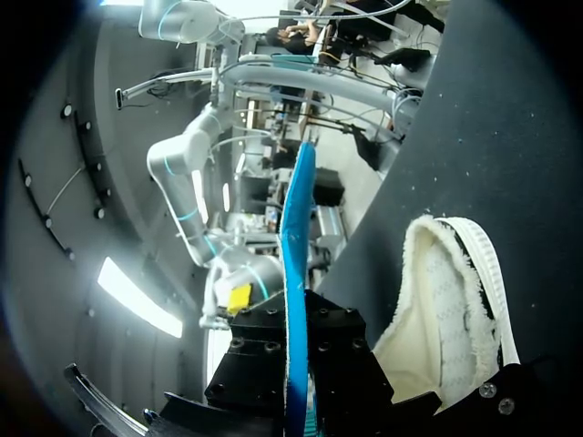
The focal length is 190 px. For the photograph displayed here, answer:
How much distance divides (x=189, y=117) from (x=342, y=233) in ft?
15.06

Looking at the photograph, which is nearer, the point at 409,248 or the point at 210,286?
the point at 409,248

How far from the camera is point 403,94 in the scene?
2.265 ft

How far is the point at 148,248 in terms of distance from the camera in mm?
2803

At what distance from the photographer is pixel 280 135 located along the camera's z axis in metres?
4.42

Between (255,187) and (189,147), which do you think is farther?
(255,187)

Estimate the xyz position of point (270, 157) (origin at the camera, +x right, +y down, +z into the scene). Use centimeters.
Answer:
(-76.3, -174.1, 462.4)

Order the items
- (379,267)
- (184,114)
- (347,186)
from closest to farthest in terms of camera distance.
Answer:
(379,267) < (347,186) < (184,114)

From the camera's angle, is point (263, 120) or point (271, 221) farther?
point (263, 120)

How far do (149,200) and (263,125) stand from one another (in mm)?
3470

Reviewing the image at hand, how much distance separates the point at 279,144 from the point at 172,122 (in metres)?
2.63

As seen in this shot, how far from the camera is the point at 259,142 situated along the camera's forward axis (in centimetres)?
488.5

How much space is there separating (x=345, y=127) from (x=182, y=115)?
4.21 m

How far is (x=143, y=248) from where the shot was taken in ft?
8.61

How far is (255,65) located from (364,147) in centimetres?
70.9

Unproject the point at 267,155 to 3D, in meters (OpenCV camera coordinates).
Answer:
(-0.833, -1.790, 4.611)

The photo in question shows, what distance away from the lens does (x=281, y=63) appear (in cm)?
63.3

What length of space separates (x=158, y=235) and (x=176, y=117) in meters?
2.61

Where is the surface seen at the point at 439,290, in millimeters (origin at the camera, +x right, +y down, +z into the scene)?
(130, 61, 138)

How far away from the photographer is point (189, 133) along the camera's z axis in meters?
0.47

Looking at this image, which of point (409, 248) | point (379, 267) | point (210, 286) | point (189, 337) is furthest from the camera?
point (189, 337)

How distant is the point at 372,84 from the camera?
0.73 m

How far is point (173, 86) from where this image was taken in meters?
0.61
